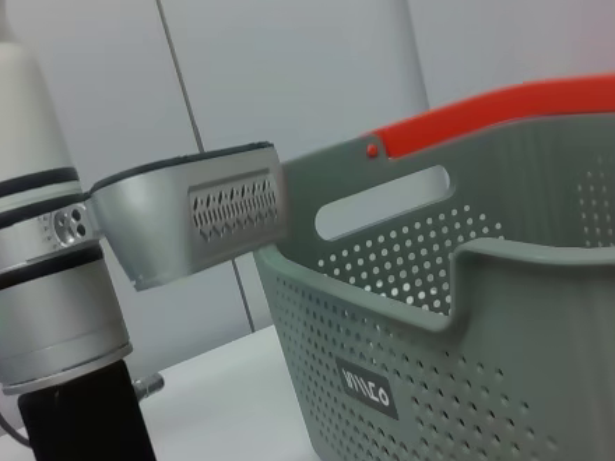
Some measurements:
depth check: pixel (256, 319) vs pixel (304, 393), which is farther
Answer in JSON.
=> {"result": "pixel (256, 319)"}
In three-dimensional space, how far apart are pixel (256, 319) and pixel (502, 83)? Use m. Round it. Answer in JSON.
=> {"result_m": 0.33}
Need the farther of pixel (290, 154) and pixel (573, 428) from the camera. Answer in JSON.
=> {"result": "pixel (290, 154)"}
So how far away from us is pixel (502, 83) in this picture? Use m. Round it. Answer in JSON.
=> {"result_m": 0.73}
